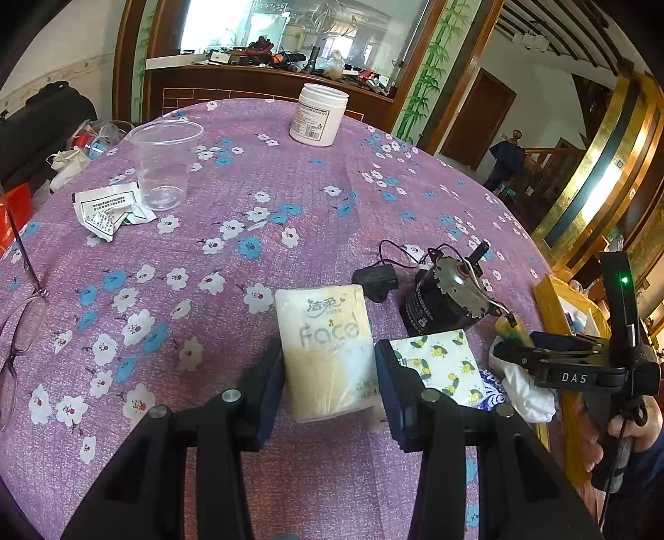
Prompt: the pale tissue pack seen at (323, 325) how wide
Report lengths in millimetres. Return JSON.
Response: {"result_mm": 43}

